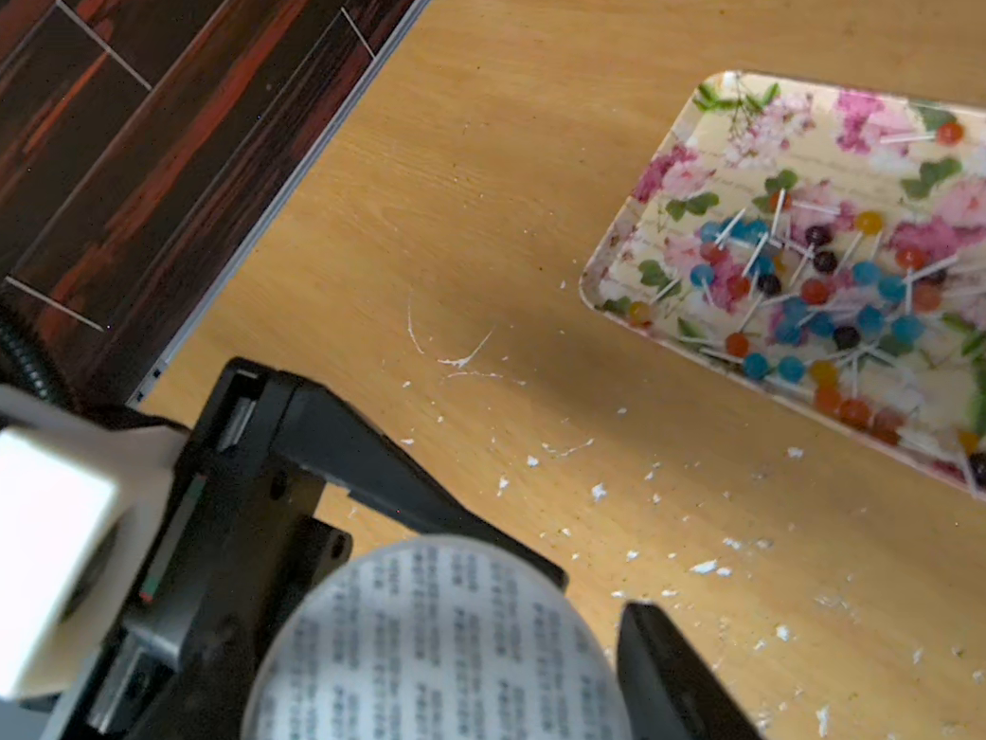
Q: How far must the arm move sideways so the gripper is aligned with the candies at pixel 819,293?
A: Around 24.6 cm right.
Q: How far forward of the tool tip is the candies at pixel 819,293, along the tool axis?
A: I'd say 29.3 cm.
